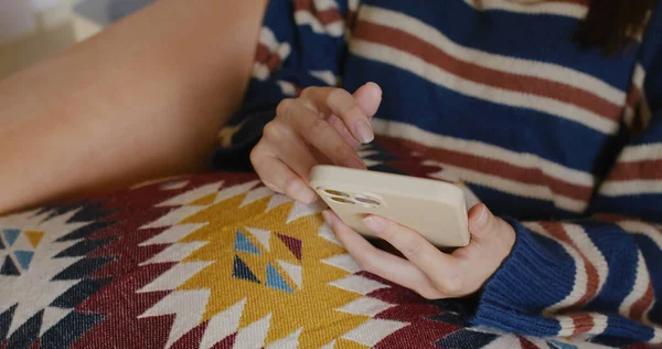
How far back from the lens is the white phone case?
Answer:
75.8 cm.
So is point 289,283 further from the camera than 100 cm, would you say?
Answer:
No.
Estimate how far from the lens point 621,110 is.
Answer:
107.6 cm.
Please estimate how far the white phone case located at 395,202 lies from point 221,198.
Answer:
26.1 cm.
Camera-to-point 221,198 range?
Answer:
95.1 cm.
